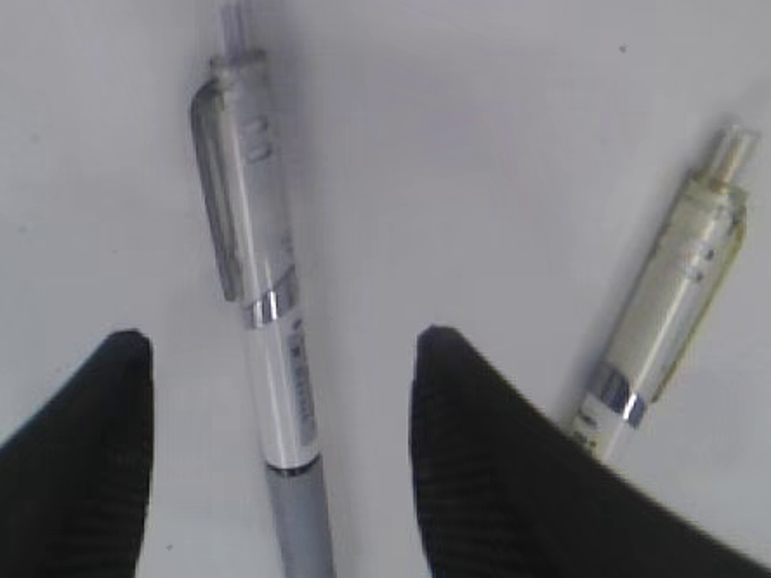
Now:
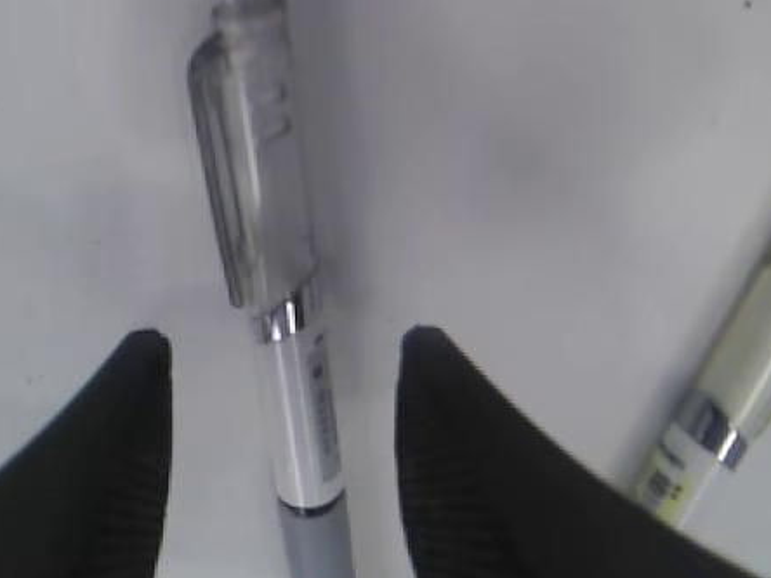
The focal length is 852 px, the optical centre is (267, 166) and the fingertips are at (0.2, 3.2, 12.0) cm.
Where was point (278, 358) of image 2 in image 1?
[264, 341]
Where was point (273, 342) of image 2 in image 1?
[259, 328]
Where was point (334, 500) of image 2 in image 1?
[311, 462]
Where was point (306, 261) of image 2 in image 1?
[285, 259]
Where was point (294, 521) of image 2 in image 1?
[278, 480]
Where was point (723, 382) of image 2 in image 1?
[625, 355]
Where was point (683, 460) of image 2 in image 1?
[596, 421]
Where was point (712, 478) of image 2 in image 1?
[619, 434]
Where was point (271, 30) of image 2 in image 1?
[256, 76]
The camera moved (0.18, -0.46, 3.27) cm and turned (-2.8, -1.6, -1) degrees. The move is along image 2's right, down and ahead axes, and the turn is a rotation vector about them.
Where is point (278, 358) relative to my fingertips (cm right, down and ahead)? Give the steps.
In image 1: (264, 341)
Lens distortion: small
With the camera's turn undone = (264, 341) rotated by (2.8, 1.6, 1) degrees = (285, 298)
Shift in y = 298 - 358 = -60 px
Pixels from centre = 298 - 166 = 132 px
Depth = (focal length * move down - pixels from centre * move ahead) / shift = (852 * (-0.46) - 132 * 3.27) / (-60) = (-391.92 - 431.64) / (-60) = -823.56 / (-60) = 13.7 cm
Right of the camera = (x - centre x) * depth / focal length = (278 - 267) * 13.7 / 852 = 0.2 cm
Down from the camera = (y - centre y) * depth / focal length = (358 - 166) * 13.7 / 852 = 3.1 cm
Offset = (right, down, depth) - fingertips = (0.2, 3.1, 13.7) - (0.2, 3.2, 12.0) = (0.0, -0.1, 1.7) cm
Would the fingertips close on that exact spot? no
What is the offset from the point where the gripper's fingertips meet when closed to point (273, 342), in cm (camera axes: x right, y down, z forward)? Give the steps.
In image 1: (259, 328)
Lens distortion: small
With the camera's turn undone = (259, 328) rotated by (2.8, 1.6, 1) degrees = (280, 285)
Shift in y = 285 - 342 = -57 px
Pixels from centre = 285 - 166 = 119 px
Depth = (focal length * move down - pixels from centre * move ahead) / shift = (852 * (-0.46) - 119 * 3.27) / (-57) = (-391.92 - 389.13) / (-57) = -781.05 / (-57) = 13.7 cm
Right of the camera = (x - centre x) * depth / focal length = (273 - 267) * 13.7 / 852 = 0.1 cm
Down from the camera = (y - centre y) * depth / focal length = (342 - 166) * 13.7 / 852 = 2.8 cm
Offset = (right, down, depth) - fingertips = (0.1, 2.8, 13.7) - (0.2, 3.2, 12.0) = (-0.1, -0.4, 1.7) cm
Would the fingertips close on that exact spot? no
